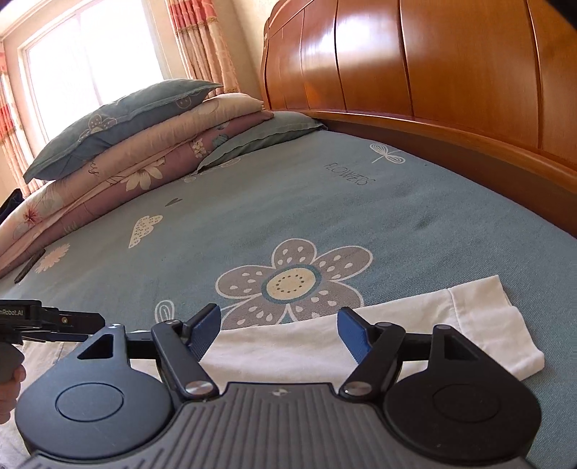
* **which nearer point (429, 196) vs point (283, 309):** point (283, 309)
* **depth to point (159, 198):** 63 cm
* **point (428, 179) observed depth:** 34 cm
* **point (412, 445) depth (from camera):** 4 cm
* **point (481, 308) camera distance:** 15 cm
